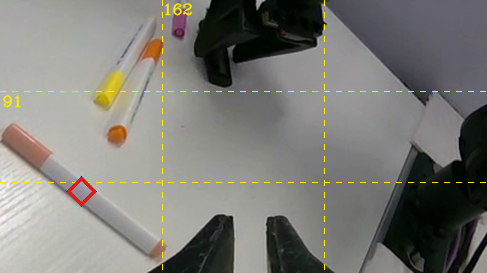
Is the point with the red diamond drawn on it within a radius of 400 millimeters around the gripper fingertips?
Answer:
yes
